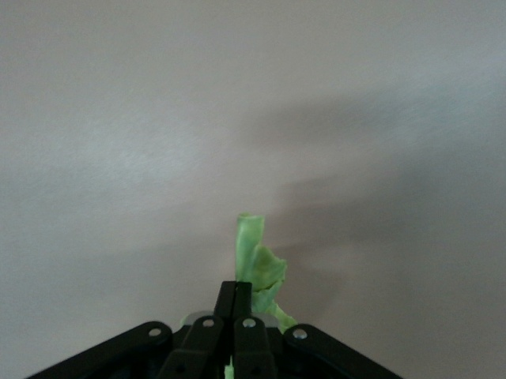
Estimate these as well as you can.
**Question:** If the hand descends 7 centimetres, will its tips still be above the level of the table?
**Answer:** yes

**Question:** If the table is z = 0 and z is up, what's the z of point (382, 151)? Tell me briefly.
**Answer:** Relative to the table, the height of point (382, 151) is 0.0 centimetres.

